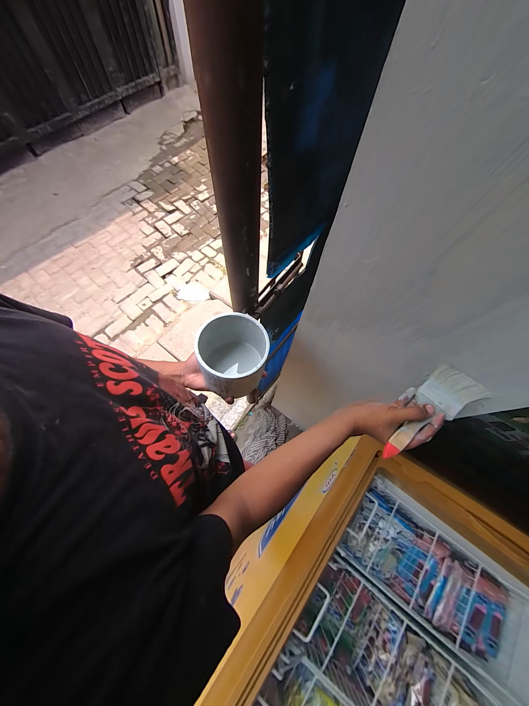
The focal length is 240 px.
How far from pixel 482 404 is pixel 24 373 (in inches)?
21.78

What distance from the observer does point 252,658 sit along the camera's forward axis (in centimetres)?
46.2

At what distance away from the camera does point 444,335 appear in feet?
1.051

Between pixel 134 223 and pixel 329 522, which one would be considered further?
pixel 134 223

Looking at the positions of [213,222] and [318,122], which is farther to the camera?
[213,222]

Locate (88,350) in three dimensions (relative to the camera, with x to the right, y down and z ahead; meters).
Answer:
(-0.201, -0.003, 0.275)

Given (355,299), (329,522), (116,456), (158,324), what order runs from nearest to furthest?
(116,456), (355,299), (329,522), (158,324)

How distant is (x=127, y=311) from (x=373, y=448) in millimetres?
2060

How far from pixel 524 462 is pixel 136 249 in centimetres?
279.6

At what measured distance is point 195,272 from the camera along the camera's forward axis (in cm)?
214.6

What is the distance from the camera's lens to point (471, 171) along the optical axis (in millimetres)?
193

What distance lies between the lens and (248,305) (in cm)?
46.3

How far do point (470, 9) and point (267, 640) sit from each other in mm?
838

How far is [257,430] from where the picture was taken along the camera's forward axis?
4.573ft

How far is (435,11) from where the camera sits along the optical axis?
149 millimetres

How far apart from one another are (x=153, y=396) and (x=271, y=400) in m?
1.176

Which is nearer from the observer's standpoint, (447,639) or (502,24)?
(502,24)

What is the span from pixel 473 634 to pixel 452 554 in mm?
150

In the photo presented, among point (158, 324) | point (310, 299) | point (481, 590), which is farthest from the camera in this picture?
point (158, 324)

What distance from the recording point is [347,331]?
0.448m

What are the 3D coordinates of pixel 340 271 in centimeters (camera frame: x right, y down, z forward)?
(11.0, -11.8, 34.8)

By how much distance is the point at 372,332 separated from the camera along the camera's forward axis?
40.6cm

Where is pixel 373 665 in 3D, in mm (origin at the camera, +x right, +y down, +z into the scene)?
(268, 764, 589)
